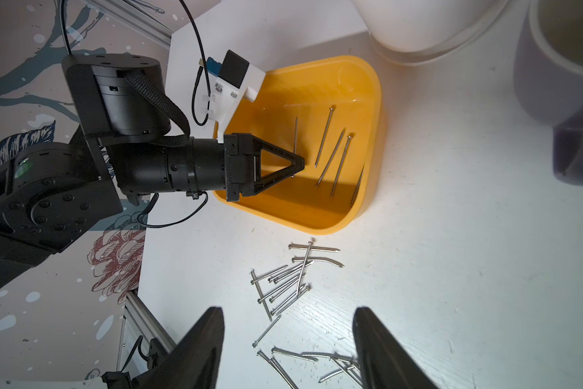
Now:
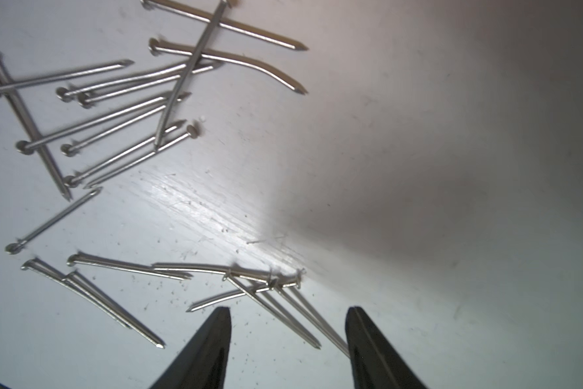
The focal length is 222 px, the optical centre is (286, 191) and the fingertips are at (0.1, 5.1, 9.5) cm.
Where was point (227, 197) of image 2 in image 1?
[325, 315]
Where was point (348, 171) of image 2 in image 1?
[371, 297]
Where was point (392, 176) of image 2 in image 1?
[392, 298]
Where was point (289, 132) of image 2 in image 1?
[342, 283]
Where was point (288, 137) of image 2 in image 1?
[342, 285]
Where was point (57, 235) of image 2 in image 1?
[267, 338]
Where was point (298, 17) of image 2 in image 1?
[334, 240]
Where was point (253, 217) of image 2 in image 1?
[337, 324]
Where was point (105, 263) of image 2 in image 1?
[284, 352]
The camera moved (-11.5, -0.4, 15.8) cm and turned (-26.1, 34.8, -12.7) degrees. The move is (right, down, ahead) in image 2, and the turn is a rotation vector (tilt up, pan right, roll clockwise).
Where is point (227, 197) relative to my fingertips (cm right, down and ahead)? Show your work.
Same point in image 1: (325, 315)
Lens distortion: small
Without the rotation = (325, 315) rotated by (26.1, -34.8, 12.7) degrees = (169, 197)
Disparity in x = 169 - 227 = -58 px
Pixels from centre = 169 - 286 = -117 px
Depth = (focal length * move right - pixels from centre * move ahead) / disparity = (222 * (-11.5) - (-117) * 15.8) / (-58) = (-2553 - (-1848.6)) / (-58) = -704.4 / (-58) = 12.1 cm
Right of the camera = (x - centre x) * depth / focal length = (227 - 286) * 12.1 / 222 = -3.2 cm
Down from the camera = (y - centre y) * depth / focal length = (197 - 191) * 12.1 / 222 = 0.3 cm
From the fingertips = (right, down, depth) - fingertips = (-3.2, 0.3, 12.1) - (0.1, 5.1, 9.5) = (-3.3, -4.8, 2.6) cm
Would the fingertips close on that exact spot? no
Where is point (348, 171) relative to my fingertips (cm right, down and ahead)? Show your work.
Same point in image 1: (371, 297)
Lens distortion: small
Without the rotation = (371, 297) rotated by (26.1, -34.8, 12.7) degrees = (217, 185)
Disparity in x = 217 - 348 = -131 px
Pixels from centre = 217 - 286 = -69 px
Depth = (focal length * move right - pixels from centre * move ahead) / disparity = (222 * (-11.5) - (-69) * 15.8) / (-131) = (-2553 - (-1090.2)) / (-131) = -1462.8 / (-131) = 11.2 cm
Right of the camera = (x - centre x) * depth / focal length = (348 - 286) * 11.2 / 222 = 3.1 cm
Down from the camera = (y - centre y) * depth / focal length = (171 - 191) * 11.2 / 222 = -1.0 cm
From the fingertips = (right, down, depth) - fingertips = (3.1, -1.0, 11.2) - (0.1, 5.1, 9.5) = (3.0, -6.1, 1.7) cm
Would the fingertips close on that exact spot? no
